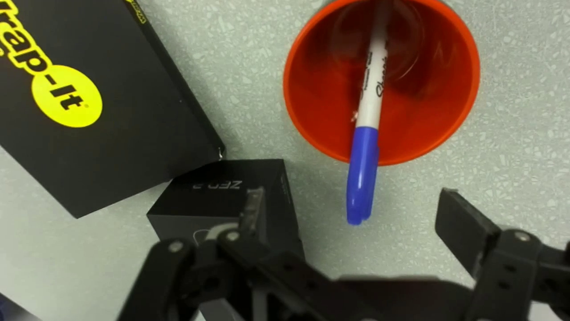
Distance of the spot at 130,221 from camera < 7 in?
No.
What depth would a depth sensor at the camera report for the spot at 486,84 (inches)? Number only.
8.8
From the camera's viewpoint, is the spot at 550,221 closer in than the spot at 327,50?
No.
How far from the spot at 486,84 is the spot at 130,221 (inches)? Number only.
15.8
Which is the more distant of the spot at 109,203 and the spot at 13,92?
spot at 109,203
